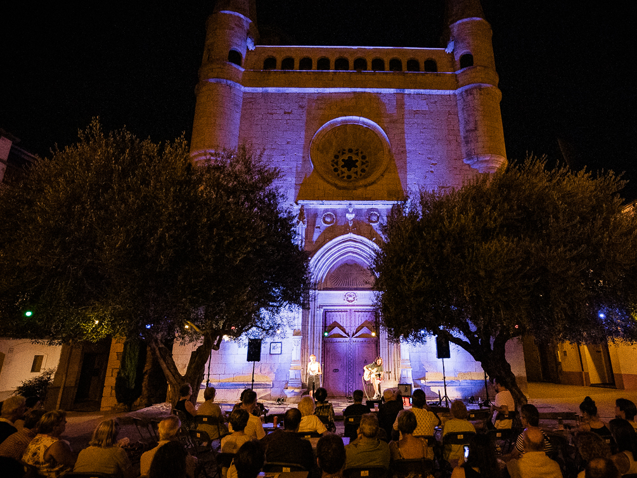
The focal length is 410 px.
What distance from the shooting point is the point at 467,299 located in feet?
29.8

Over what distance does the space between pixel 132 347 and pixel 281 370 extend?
6984 millimetres

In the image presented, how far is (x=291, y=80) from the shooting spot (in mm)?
19370

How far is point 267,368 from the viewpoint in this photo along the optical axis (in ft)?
52.7

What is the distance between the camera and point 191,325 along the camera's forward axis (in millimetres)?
10639

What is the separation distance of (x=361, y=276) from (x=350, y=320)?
193 centimetres

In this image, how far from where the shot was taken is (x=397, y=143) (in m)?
18.1

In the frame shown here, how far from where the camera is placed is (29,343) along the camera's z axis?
17492 mm

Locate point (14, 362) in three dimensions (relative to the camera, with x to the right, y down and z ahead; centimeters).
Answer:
(-1156, 475, 1705)

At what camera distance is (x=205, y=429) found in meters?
7.11

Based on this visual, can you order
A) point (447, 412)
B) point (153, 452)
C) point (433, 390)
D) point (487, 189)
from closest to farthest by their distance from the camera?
point (153, 452) < point (447, 412) < point (487, 189) < point (433, 390)

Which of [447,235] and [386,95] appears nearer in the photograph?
[447,235]

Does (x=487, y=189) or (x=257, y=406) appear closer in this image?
(x=257, y=406)

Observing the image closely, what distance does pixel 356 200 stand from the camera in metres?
17.1

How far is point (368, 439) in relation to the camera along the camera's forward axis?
4217mm

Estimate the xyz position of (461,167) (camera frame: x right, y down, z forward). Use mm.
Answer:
(6368, -3186, 17368)

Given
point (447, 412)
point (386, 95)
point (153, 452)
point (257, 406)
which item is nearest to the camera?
point (153, 452)

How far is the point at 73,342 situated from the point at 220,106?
35.3 ft

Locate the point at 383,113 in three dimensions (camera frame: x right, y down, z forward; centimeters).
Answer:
(310, -586, 1862)

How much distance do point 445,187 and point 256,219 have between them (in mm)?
9210

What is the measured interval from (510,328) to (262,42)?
22.3 meters

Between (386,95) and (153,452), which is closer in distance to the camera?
(153,452)

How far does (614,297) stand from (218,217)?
971 centimetres
